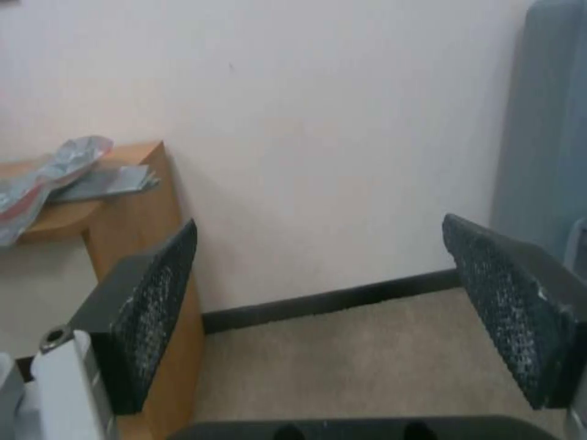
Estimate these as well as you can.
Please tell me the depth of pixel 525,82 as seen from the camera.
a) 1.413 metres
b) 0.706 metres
b) 0.706 metres

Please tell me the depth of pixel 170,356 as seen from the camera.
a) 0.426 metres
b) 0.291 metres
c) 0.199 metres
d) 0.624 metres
d) 0.624 metres

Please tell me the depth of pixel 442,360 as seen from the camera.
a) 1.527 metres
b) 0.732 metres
b) 0.732 metres

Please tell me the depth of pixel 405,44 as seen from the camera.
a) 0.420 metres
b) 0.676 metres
b) 0.676 metres

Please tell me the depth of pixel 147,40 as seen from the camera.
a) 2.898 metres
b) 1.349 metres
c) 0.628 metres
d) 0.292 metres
c) 0.628 metres

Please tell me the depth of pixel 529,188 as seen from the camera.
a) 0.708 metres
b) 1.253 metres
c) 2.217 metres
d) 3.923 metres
a) 0.708 metres

